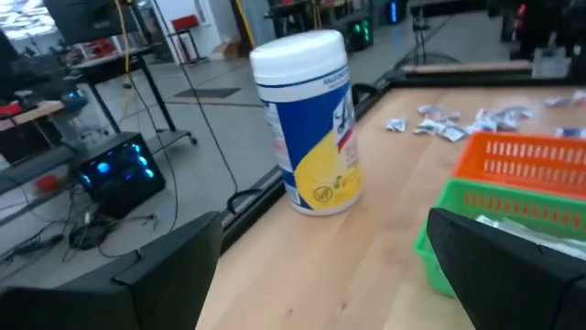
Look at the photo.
To grasp the green tray at (552, 214), the jaws have to slide right.
The forward distance from the fingertips along the gripper's axis to the green tray at (552, 214) is 13.3 cm.
